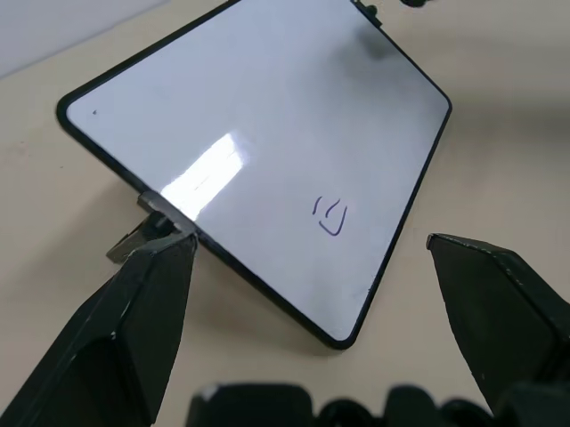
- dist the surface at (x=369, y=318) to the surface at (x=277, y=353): 6 cm
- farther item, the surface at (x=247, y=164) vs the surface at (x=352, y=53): the surface at (x=352, y=53)
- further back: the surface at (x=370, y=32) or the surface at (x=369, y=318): the surface at (x=370, y=32)
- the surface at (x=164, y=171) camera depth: 19 cm
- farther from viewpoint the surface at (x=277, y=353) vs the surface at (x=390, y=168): the surface at (x=390, y=168)
